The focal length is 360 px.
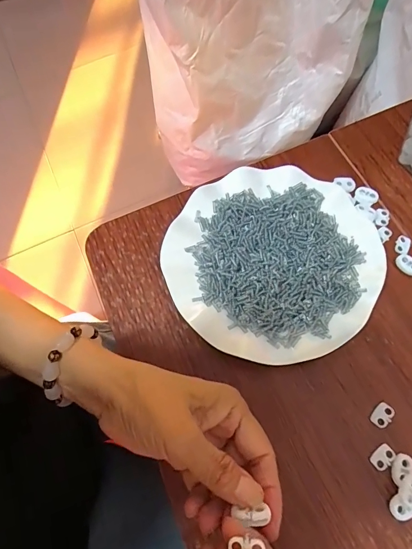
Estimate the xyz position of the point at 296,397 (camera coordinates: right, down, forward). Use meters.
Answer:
(0.074, 0.099, 0.290)

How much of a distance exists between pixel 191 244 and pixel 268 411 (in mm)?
159

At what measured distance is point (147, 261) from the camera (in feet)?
1.164

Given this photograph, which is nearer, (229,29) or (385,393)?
(385,393)

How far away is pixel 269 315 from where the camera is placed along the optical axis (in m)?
0.302

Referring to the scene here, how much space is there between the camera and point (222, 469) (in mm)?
209

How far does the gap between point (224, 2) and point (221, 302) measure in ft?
1.556

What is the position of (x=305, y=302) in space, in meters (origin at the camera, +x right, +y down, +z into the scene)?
(0.085, 0.024, 0.305)

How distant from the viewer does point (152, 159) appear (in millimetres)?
1078

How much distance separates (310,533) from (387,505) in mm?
59

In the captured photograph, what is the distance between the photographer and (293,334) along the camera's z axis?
0.295 meters

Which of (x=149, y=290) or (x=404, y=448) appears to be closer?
(x=404, y=448)

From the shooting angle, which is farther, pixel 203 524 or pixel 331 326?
pixel 331 326

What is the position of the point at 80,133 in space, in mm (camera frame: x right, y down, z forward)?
(-424, -475, 1207)

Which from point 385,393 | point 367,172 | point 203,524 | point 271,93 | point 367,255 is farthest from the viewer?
point 271,93

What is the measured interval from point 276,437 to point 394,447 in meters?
0.089

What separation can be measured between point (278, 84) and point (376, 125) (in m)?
0.352

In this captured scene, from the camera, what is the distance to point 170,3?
0.510 m

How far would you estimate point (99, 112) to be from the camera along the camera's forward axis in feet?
4.026

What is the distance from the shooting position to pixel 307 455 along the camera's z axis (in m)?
0.280

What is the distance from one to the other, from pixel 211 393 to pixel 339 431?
0.403ft

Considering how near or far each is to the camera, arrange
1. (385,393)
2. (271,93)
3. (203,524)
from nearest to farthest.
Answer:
1. (203,524)
2. (385,393)
3. (271,93)

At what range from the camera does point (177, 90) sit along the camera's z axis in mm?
614
